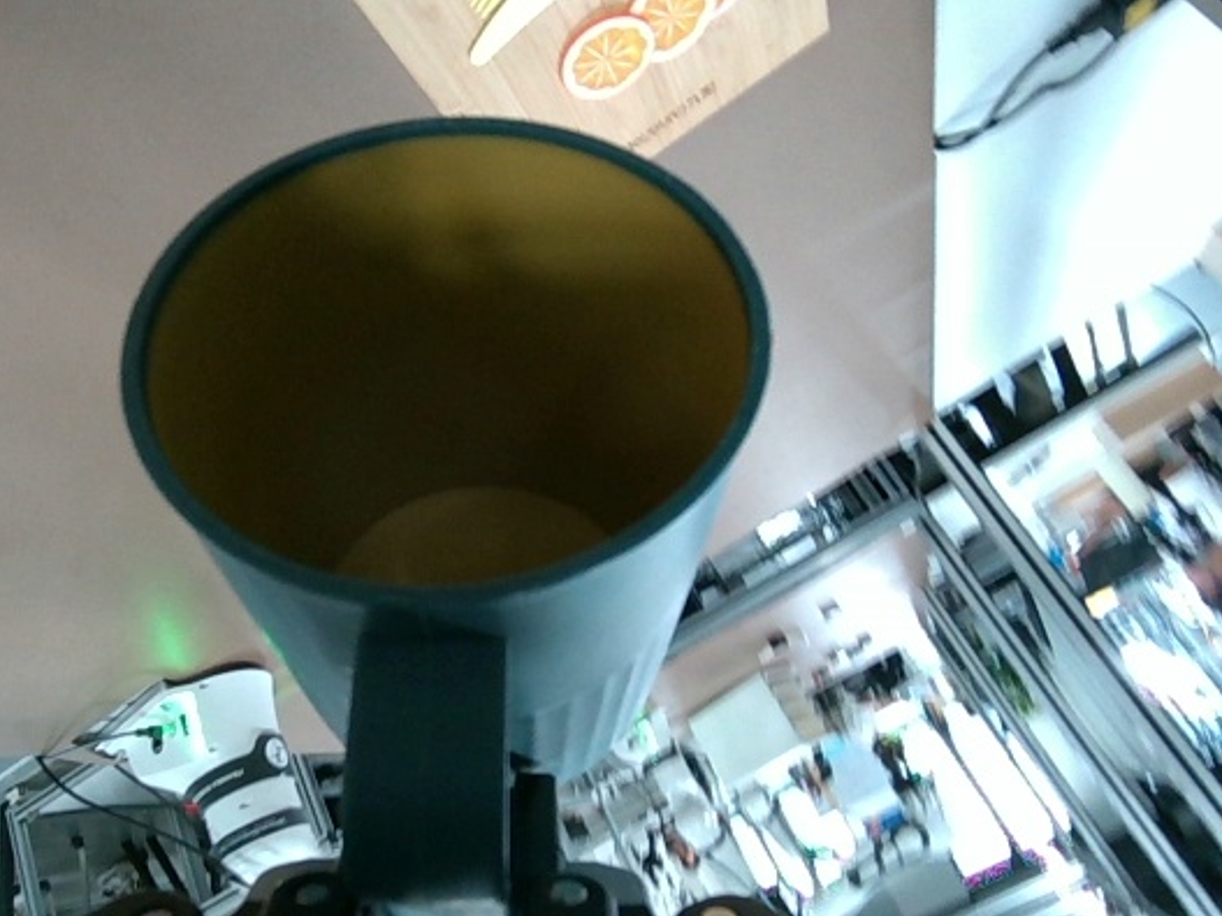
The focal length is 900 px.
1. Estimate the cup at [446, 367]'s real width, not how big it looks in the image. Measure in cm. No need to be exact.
It measures about 7 cm.
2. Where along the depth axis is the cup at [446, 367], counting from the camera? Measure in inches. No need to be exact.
The camera is 6 in from the cup at [446, 367].
